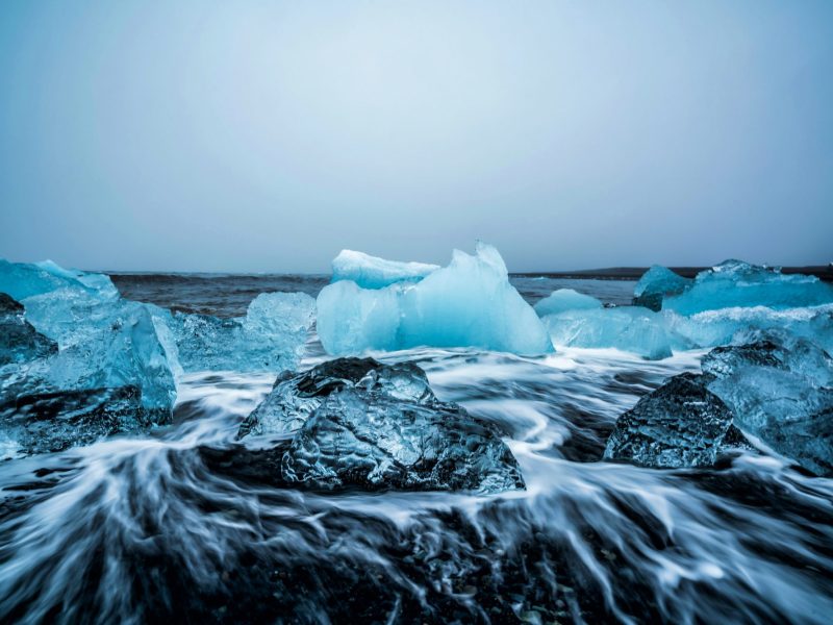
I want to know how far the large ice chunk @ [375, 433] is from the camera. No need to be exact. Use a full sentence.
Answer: The estimated depth of the large ice chunk @ [375, 433] from the camera is 1.6 m.
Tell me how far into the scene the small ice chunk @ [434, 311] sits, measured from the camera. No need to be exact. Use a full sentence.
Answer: In camera coordinates, the small ice chunk @ [434, 311] has a depth of 3.6 m.
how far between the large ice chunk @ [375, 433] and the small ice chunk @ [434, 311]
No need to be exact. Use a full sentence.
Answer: The segment joining the large ice chunk @ [375, 433] and the small ice chunk @ [434, 311] has a length of 2.1 m.
